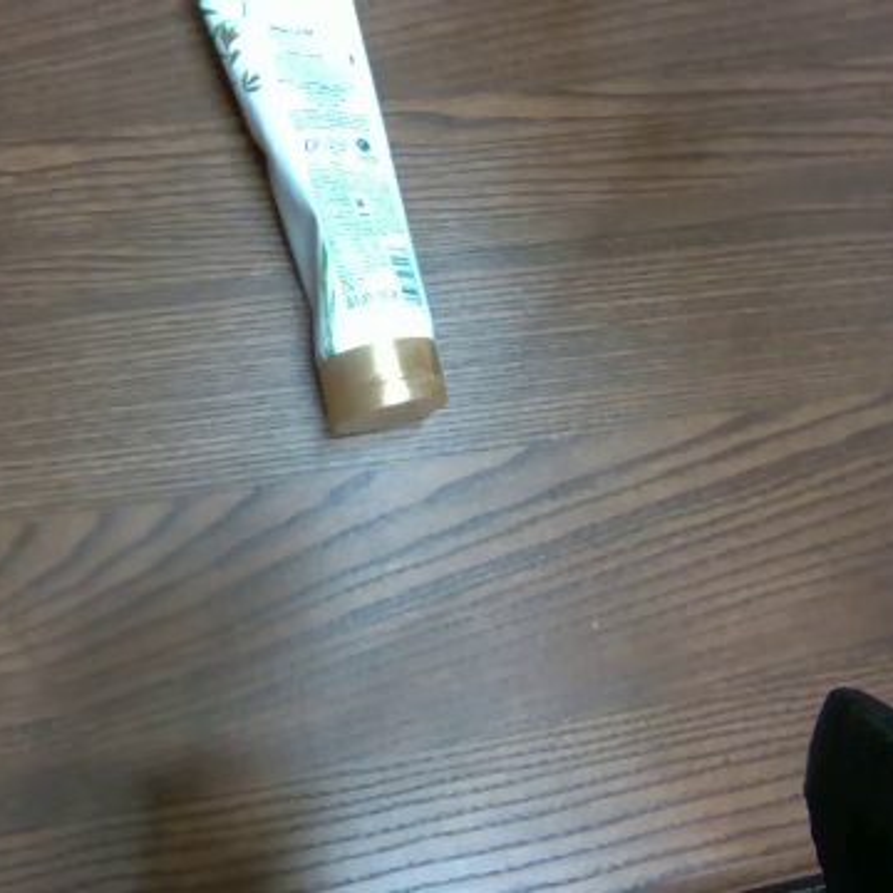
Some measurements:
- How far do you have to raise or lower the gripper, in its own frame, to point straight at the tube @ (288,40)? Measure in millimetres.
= up by 78
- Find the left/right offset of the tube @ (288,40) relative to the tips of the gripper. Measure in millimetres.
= left by 35
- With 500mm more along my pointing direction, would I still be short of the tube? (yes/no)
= no
